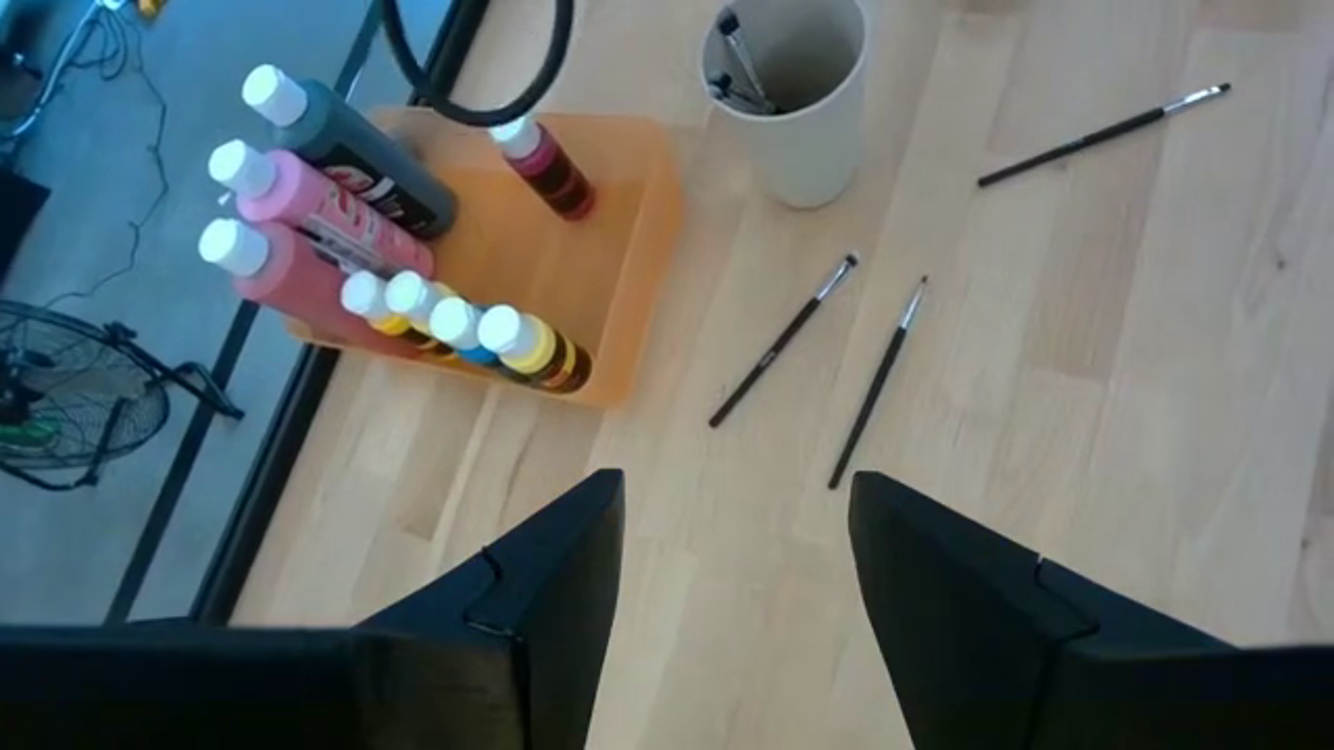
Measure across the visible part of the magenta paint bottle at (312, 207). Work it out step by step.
Physical size ≈ 16.1 cm
Edge pixels: (211, 157), (433, 268)
Apparent size = √((433 - 211)² + (268 - 157)²) = 248 px
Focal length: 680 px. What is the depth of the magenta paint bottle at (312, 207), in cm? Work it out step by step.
Distance from the camera = focal length × physical size / apparent size = 680 × 16.1 / 248 = 44.1 cm
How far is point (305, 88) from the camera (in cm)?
41.3
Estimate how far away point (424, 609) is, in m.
0.062
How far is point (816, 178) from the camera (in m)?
0.402
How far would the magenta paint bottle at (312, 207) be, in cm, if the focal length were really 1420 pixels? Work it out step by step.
Distance from the camera = focal length × physical size / apparent size = 1420 × 16.1 / 248 = 92.2 cm
